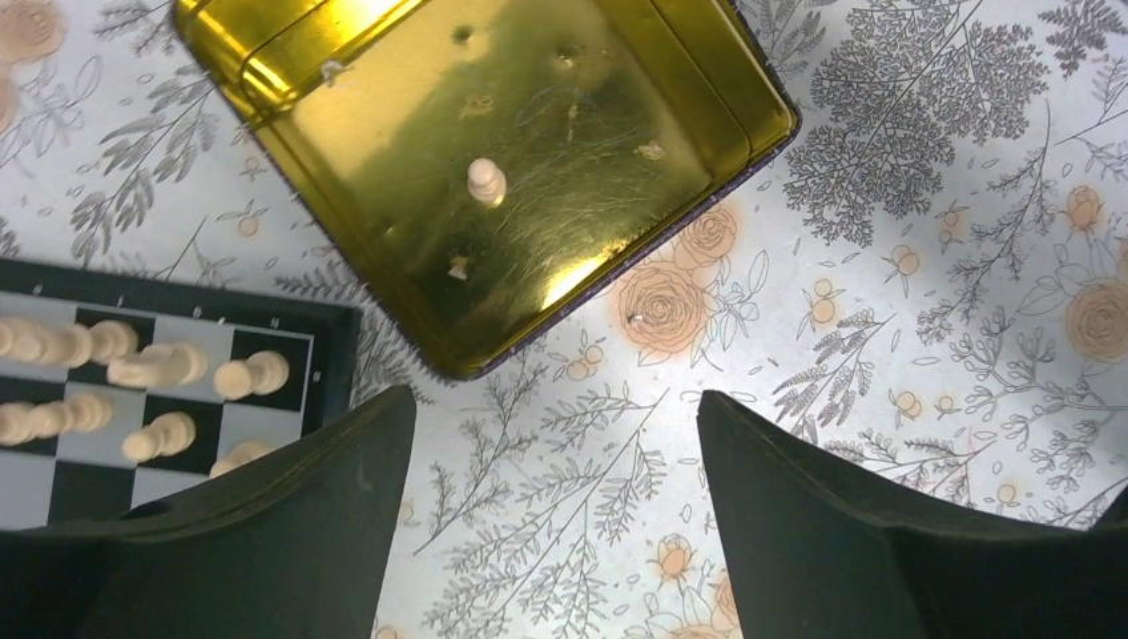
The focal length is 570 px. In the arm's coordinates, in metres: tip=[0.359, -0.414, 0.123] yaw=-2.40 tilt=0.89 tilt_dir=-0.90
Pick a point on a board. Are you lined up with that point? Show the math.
Board: pixel (72, 479)
Going straight down, the gripper lands at: (543, 370)
Gap right in the picture ≈ -0.195 m
Gap up in the picture ≈ -0.044 m
Picture right, in the arm's axes = (cos(yaw), sin(yaw)) = (cos(-2.40), sin(-2.40)) = (-0.737, -0.675)
Picture up, in the arm's axes = (-sin(yaw), cos(yaw)) = (0.675, -0.737)
Move = gap right × picture right + gap up × picture up = -0.195 × (-0.737, -0.675) + (-0.044) × (0.675, -0.737) = (0.114, 0.164) m
Target = tip + move = (0.359, -0.414) + (0.114, 0.164) = (0.473, -0.250) m
Length of the move = √(0.114² + 0.164²) = 0.200 m
Lined up (within 0.02 m)? 0.200 ≥ 0.02, so no
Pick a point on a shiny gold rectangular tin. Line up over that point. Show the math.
Shiny gold rectangular tin: pixel (616, 99)
Going straight down, the gripper lands at: (543, 370)
Gap right in the picture ≈ 0.032 m
Gap up in the picture ≈ 0.121 m
Picture right, in the arm's axes = (cos(yaw), sin(yaw)) = (cos(-2.40), sin(-2.40)) = (-0.737, -0.675)
Picture up, in the arm's axes = (-sin(yaw), cos(yaw)) = (0.675, -0.737)
Move = gap right × picture right + gap up × picture up = 0.032 × (-0.737, -0.675) + 0.121 × (0.675, -0.737) = (0.058, -0.111) m
Target = tip + move = (0.359, -0.414) + (0.058, -0.111) = (0.417, -0.525) m
Length of the move = √(0.058² + (-0.111)²) = 0.125 m
Lined up before the move (within 0.02 m)? 0.125 ≥ 0.02, so no
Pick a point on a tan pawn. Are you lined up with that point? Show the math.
Tan pawn: pixel (252, 376)
Going straight down, the gripper lands at: (543, 370)
Gap right in the picture ≈ -0.109 m
Gap up in the picture ≈ 0.001 m
Picture right, in the arm's axes = (cos(yaw), sin(yaw)) = (cos(-2.40), sin(-2.40)) = (-0.737, -0.675)
Picture up, in the arm's axes = (-sin(yaw), cos(yaw)) = (0.675, -0.737)
Move = gap right × picture right + gap up × picture up = -0.109 × (-0.737, -0.675) + 0.001 × (0.675, -0.737) = (0.081, 0.073) m
Target = tip + move = (0.359, -0.414) + (0.081, 0.073) = (0.440, -0.341) m
Length of the move = √(0.081² + 0.073²) = 0.109 m
Lined up (within 0.02 m)? 0.109 ≥ 0.02, so no
